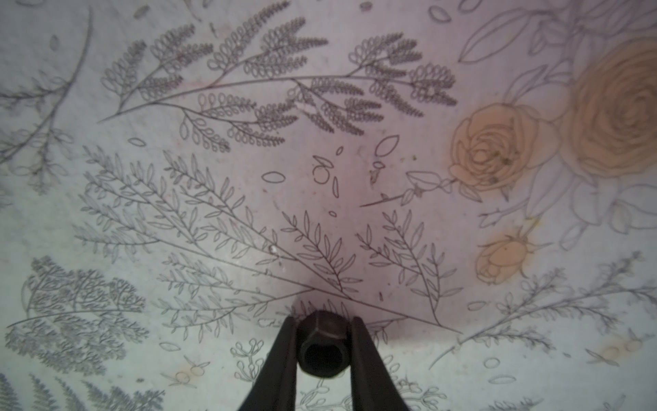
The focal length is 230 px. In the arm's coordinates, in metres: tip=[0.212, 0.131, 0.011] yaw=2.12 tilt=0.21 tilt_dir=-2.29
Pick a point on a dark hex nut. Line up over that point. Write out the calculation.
Dark hex nut: at (322, 331)
Going straight down, the gripper lands at: (322, 332)
Offset right in the image ≈ 0.001 m
Offset up in the image ≈ 0.005 m
Image right, in the arm's axes = (cos(yaw), sin(yaw)) = (cos(2.12), sin(2.12)) = (-0.522, 0.853)
Image up, in the arm's axes = (-sin(yaw), cos(yaw)) = (-0.853, -0.522)
Move = offset right × image right + offset up × image up = 0.001 × (-0.522, 0.853) + 0.005 × (-0.853, -0.522) = (-0.005, -0.002) m
New position = tip + move = (0.212, 0.131) + (-0.005, -0.002) = (0.207, 0.129) m
Distance to move = √((-0.005)² + (-0.002)²) = 0.005 m
Lined up to begin with (within 0.02 m)? 0.005 < 0.02, so yes
